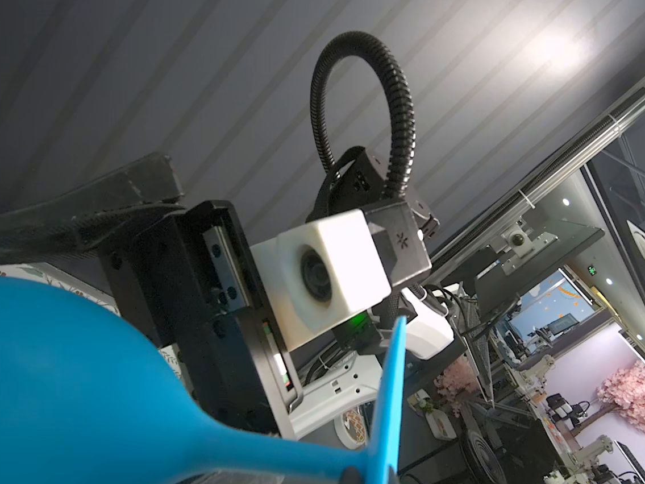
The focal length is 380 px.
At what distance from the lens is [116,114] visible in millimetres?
587

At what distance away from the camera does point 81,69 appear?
55.6 centimetres

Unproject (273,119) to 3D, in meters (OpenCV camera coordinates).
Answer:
(-0.070, -0.171, 0.607)

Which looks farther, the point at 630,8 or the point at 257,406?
the point at 630,8

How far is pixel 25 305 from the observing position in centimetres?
11.0

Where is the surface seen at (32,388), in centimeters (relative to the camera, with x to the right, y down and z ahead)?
(-6.7, 3.2, 9.6)

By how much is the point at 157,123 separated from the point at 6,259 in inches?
19.38

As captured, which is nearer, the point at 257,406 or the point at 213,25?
the point at 257,406

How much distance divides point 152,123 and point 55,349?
0.555m

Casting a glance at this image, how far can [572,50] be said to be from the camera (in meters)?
0.589

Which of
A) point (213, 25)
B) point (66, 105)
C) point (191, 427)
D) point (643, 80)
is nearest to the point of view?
point (191, 427)

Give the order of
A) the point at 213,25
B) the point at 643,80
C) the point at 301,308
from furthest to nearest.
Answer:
1. the point at 643,80
2. the point at 213,25
3. the point at 301,308

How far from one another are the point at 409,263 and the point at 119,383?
0.093m

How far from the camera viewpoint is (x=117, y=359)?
0.356 feet

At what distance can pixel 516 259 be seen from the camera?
0.730 meters

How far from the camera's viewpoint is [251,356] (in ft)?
0.544

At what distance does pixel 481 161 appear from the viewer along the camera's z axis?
26.60 inches

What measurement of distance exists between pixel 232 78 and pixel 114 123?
179 millimetres

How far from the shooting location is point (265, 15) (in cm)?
53.7

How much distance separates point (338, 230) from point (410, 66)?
1.756 feet

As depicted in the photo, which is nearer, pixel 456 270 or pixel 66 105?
pixel 66 105

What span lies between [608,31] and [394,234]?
2.264 feet

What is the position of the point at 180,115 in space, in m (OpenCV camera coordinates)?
(-0.200, -0.168, 0.594)
